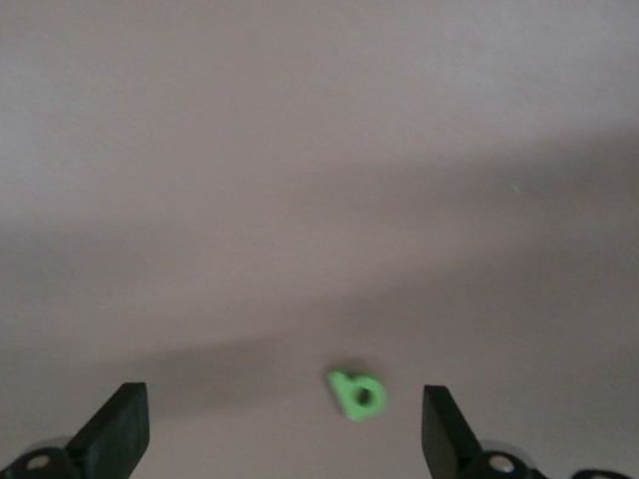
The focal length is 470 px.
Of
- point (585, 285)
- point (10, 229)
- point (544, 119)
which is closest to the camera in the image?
point (10, 229)

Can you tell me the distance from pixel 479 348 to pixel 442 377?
0.028m

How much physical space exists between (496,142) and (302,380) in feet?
0.559

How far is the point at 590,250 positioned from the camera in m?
0.273

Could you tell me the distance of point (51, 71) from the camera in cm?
22.0

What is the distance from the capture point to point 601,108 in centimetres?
25.9

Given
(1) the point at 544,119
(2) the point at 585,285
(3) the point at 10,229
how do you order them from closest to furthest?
(3) the point at 10,229 → (1) the point at 544,119 → (2) the point at 585,285

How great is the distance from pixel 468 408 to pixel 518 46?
0.208 metres

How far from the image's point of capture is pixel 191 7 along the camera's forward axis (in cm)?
22.3

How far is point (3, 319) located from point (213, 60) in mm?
171

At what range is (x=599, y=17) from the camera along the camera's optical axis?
0.250 meters

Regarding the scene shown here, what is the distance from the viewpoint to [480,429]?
285 mm

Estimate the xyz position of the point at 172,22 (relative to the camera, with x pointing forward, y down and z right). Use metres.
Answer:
(0.223, -0.105, -0.071)

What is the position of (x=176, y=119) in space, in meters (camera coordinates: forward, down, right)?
(0.231, -0.060, -0.072)

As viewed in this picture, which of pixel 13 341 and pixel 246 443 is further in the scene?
pixel 246 443

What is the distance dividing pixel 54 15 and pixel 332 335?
0.212m

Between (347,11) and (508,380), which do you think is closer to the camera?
(347,11)

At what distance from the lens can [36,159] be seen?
226 millimetres

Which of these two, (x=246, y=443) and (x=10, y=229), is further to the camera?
(x=246, y=443)

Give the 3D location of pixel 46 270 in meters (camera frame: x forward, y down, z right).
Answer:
(0.236, 0.016, -0.140)

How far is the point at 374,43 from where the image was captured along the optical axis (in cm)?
23.7

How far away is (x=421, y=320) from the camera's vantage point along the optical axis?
0.267m

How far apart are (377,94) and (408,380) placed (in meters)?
0.162
